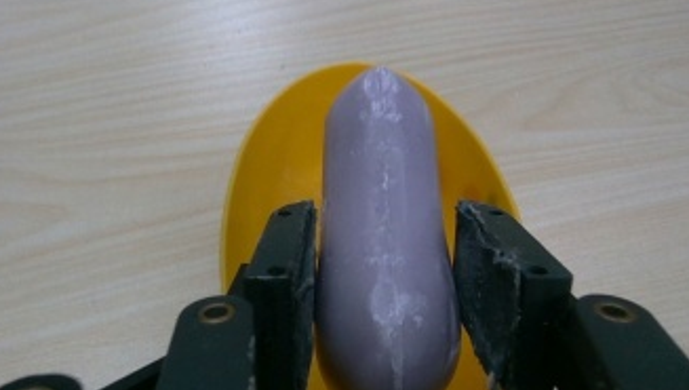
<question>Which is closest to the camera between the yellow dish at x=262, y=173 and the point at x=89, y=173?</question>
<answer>yellow dish at x=262, y=173</answer>
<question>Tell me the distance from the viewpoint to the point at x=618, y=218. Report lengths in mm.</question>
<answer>192</answer>
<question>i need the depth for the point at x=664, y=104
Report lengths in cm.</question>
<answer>23.3</answer>
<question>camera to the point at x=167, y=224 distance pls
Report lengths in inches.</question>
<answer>7.1</answer>
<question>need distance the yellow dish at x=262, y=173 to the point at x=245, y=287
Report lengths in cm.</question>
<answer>7.6</answer>
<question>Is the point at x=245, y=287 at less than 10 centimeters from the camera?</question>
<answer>Yes</answer>
